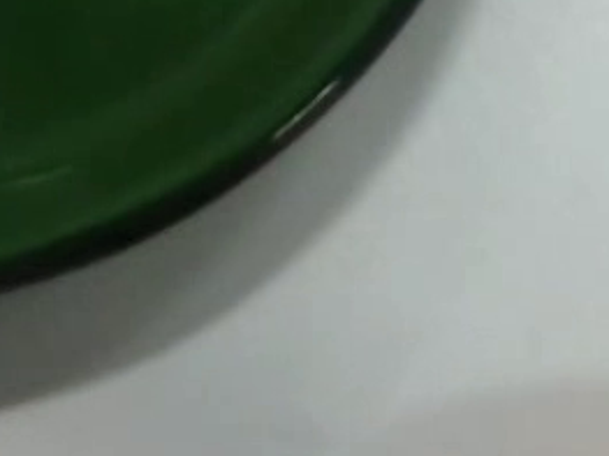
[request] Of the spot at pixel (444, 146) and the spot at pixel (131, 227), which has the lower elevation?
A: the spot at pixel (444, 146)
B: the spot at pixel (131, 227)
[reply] A
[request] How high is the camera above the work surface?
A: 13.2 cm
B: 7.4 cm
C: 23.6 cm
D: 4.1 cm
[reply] C
